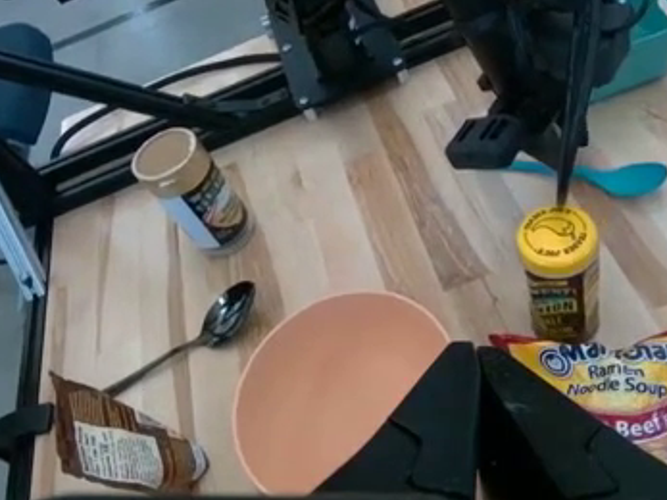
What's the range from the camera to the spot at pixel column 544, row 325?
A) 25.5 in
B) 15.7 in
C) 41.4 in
B
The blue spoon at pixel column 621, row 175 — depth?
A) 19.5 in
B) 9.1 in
A
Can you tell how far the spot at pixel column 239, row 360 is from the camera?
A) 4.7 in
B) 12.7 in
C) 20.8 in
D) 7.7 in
C
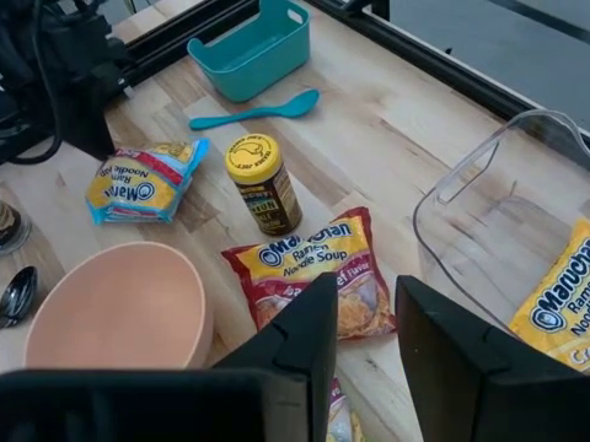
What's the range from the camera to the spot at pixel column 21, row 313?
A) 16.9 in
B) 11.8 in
A
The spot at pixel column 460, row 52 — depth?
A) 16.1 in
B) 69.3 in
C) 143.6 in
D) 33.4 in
B
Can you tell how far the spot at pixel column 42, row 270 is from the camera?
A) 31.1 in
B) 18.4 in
B
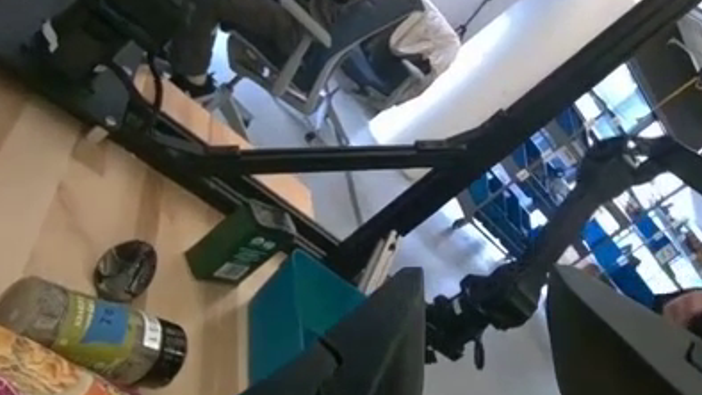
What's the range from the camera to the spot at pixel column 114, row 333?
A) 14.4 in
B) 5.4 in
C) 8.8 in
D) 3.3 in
A
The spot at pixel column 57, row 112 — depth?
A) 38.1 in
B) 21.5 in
B
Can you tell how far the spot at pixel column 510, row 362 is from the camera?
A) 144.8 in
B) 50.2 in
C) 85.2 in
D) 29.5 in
A
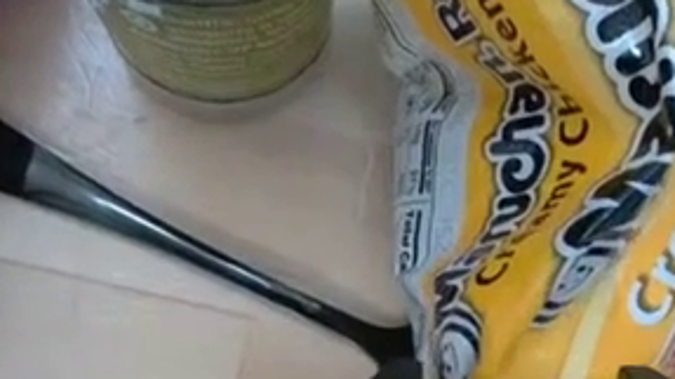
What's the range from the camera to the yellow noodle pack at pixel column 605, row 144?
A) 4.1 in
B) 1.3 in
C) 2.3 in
A
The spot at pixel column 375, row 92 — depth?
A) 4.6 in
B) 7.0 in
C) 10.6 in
B
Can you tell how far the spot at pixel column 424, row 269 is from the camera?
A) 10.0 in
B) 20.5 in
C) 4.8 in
C
